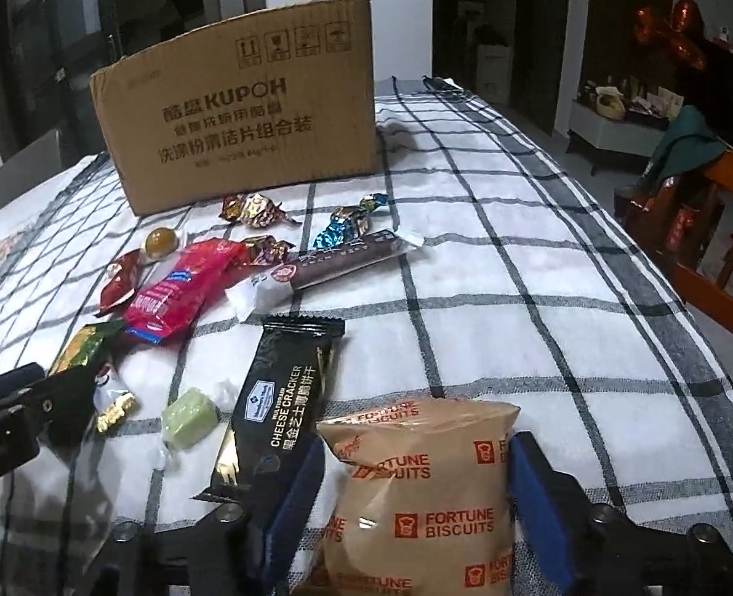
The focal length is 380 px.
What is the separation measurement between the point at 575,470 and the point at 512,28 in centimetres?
376.6

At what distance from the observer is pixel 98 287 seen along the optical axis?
0.24 meters

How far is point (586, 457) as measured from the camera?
119 millimetres

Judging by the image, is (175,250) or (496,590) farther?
(175,250)

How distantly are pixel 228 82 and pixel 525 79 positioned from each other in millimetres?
3276

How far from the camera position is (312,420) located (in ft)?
0.46

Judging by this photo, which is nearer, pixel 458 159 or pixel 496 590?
pixel 496 590

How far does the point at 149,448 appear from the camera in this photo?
0.14 m

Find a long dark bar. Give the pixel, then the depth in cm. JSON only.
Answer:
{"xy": [336, 257], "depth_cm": 20.0}

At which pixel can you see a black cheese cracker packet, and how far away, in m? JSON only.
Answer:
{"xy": [281, 411], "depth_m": 0.141}

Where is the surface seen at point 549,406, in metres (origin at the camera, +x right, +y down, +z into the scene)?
(0.074, 0.044, 0.138)

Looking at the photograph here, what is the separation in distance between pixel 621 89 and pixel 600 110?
0.41m

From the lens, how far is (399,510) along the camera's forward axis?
3.38 inches

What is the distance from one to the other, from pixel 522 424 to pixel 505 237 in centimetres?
13.0

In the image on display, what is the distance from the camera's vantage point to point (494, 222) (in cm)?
24.0

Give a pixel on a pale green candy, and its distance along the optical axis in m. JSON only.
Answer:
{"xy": [189, 416], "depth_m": 0.143}

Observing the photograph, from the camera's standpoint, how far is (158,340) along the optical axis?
17.3 centimetres

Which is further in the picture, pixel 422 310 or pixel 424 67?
pixel 424 67

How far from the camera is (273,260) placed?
0.724ft

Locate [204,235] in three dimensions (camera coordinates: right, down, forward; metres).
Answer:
(-0.123, -0.049, 0.268)
